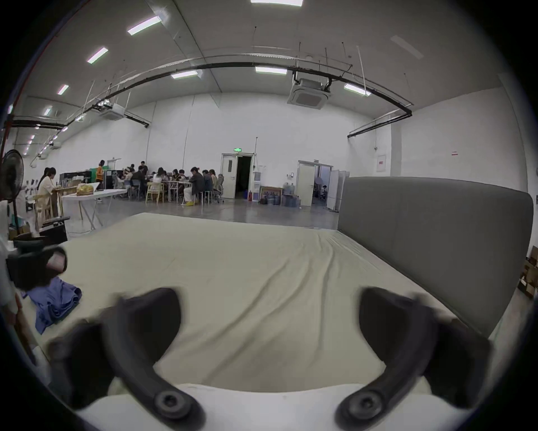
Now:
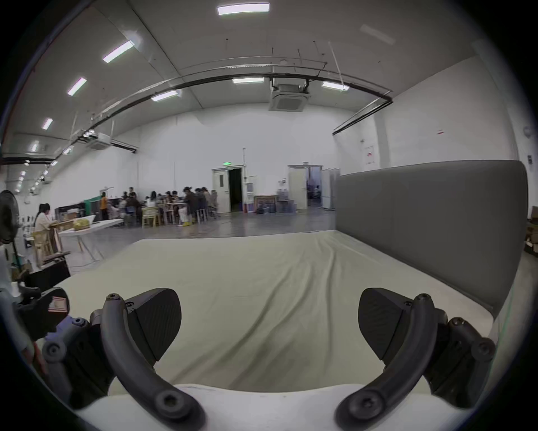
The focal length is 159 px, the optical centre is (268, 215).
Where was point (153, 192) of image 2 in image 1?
[160, 168]
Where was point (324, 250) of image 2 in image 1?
[324, 247]
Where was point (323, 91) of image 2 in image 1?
[344, 92]
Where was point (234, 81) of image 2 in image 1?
[256, 69]
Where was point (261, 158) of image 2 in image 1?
[273, 150]
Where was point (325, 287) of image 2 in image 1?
[321, 283]
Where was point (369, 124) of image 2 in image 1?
[385, 133]
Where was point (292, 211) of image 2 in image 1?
[296, 206]
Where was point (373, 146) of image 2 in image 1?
[386, 155]
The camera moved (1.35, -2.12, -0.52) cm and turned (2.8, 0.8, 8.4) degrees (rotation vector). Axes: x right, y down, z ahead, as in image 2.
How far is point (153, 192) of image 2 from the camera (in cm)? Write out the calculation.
In image 1: (160, 168)
Lens distortion: too large to triangulate
Estimated depth ≈ 453.1 cm
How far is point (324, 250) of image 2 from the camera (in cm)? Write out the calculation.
In image 1: (324, 247)
Lens distortion: small
With the camera's turn undone = (324, 247) rotated by (-2.8, -0.8, -8.4) degrees = (327, 247)
Shift in x = 327 - 324 = 3 px, too small to triangulate
Estimated depth ≈ 95.8 cm
